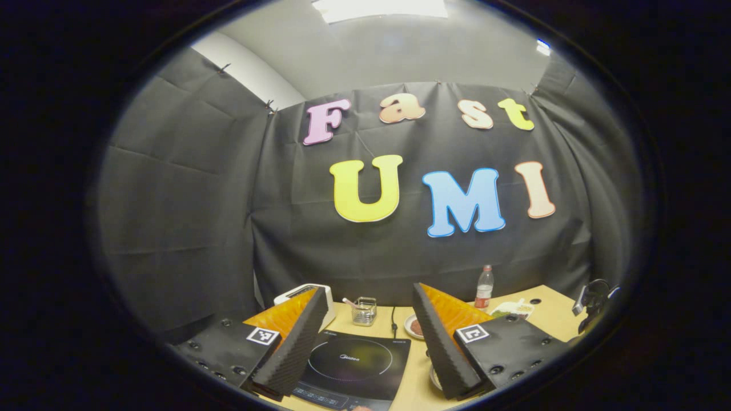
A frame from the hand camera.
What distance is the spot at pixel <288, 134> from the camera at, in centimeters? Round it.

It's 106 centimeters away.

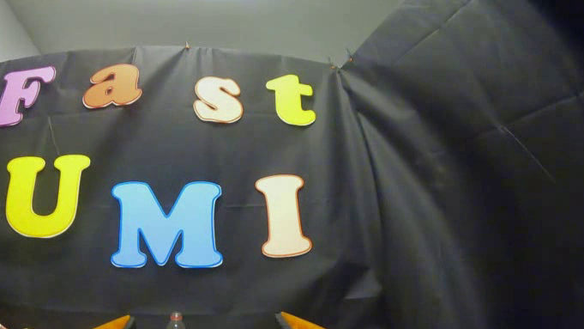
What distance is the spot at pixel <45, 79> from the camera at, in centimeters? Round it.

It's 80 centimeters away.

